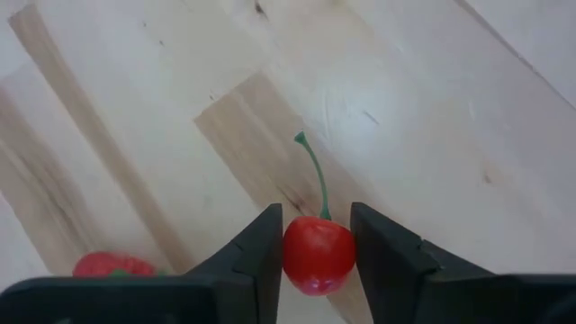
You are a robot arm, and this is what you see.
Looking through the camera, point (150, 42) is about 13.9 centimeters away.
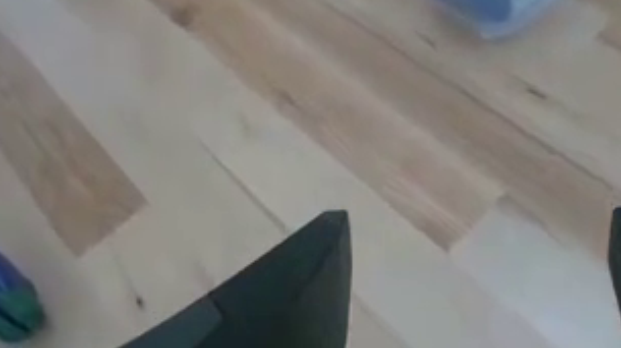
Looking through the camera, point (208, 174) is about 38.8 centimeters away.
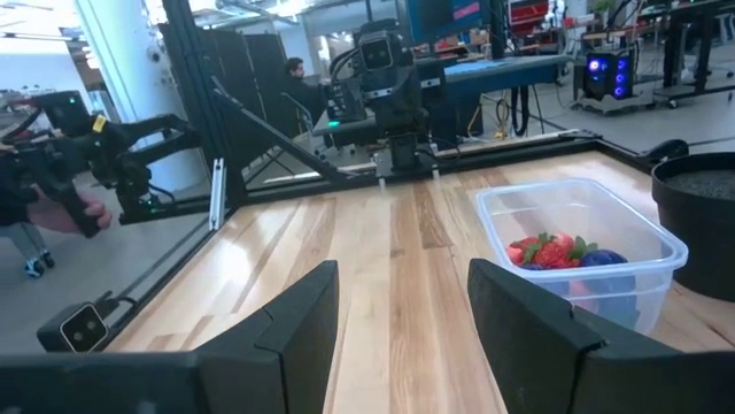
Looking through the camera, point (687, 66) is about 412.6 centimeters away.
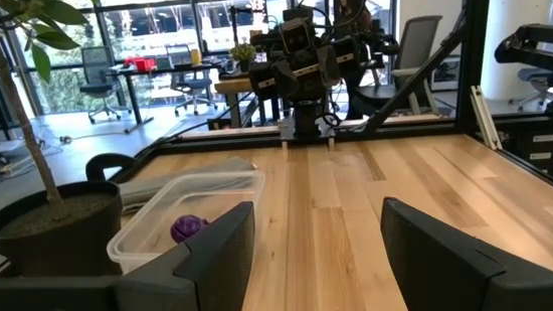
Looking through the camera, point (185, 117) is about 468.5 centimeters away.
